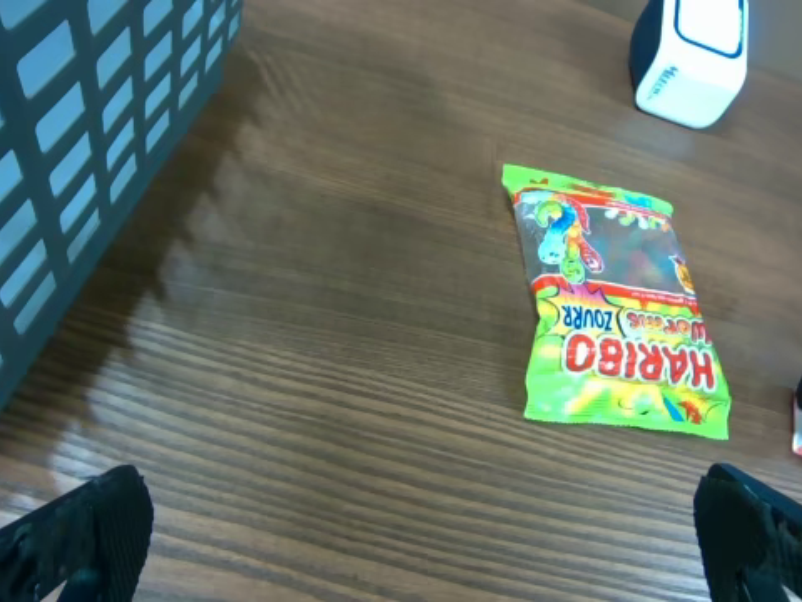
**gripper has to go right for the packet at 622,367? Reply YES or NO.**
YES

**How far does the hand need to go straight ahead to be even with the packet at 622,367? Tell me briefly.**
Approx. 19.7 centimetres.

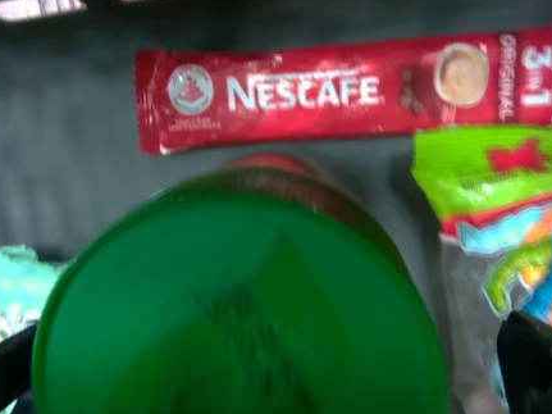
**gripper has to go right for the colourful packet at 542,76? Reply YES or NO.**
YES

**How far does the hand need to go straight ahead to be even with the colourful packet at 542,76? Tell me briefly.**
Approx. 5.8 centimetres.

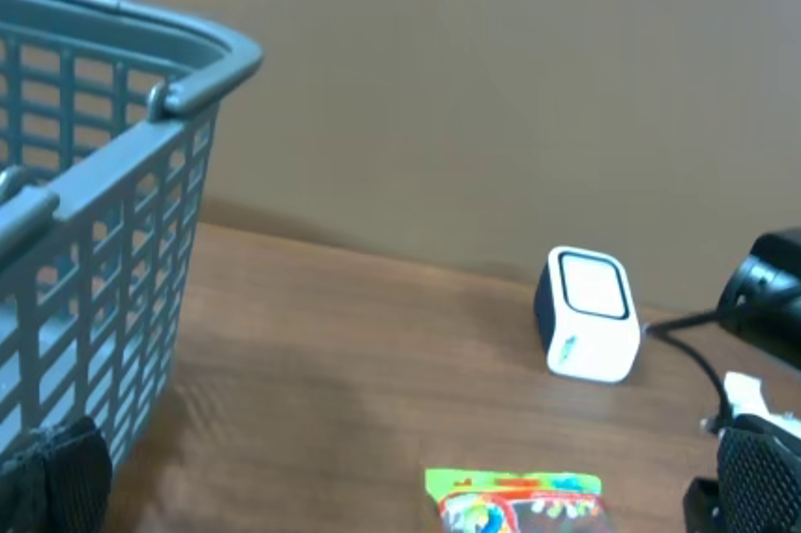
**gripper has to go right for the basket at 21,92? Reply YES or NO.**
NO

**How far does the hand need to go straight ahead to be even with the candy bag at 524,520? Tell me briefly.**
Approx. 21.0 centimetres.

